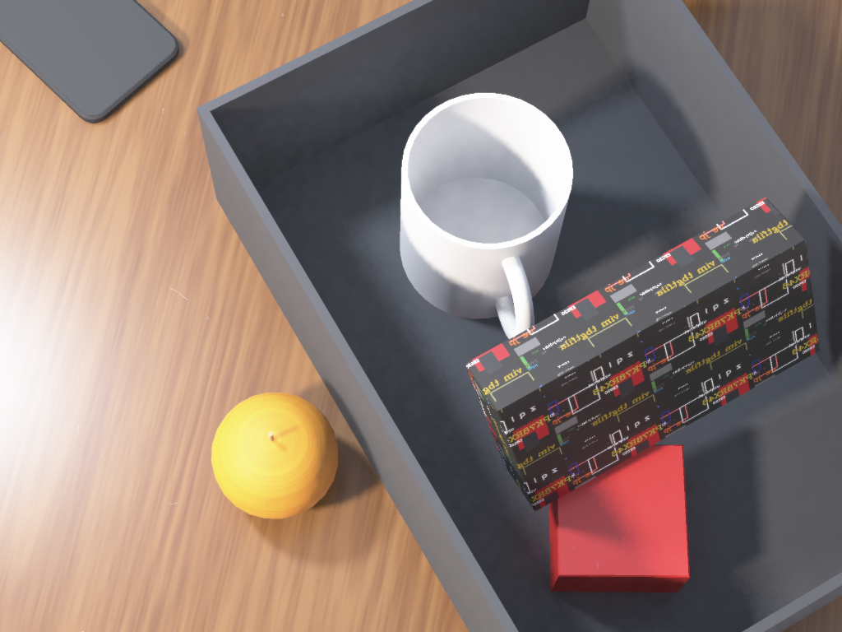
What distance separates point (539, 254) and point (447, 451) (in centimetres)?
12.5

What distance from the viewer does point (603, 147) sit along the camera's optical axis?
105.0 cm

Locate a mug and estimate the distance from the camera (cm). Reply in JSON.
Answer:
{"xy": [483, 197], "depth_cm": 103.3}

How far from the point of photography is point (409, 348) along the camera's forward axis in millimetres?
1004

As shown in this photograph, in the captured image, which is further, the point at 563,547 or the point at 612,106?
the point at 612,106

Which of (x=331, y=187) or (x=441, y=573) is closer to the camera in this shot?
(x=441, y=573)

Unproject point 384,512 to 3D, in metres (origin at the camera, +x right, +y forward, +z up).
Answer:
(-0.020, 0.974, -0.109)

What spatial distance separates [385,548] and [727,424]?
0.679 ft

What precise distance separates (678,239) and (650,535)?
0.195 metres

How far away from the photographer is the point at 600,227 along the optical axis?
40.64 inches

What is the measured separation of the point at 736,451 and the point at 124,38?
441mm

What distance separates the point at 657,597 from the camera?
95.8 cm

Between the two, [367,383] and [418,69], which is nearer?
[367,383]

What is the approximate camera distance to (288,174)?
104.0 cm

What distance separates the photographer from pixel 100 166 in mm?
1042

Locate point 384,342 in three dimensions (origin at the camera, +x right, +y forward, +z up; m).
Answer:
(-0.021, 1.005, -0.015)

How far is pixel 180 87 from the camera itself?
1.061m

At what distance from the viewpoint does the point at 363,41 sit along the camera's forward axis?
94.8 cm
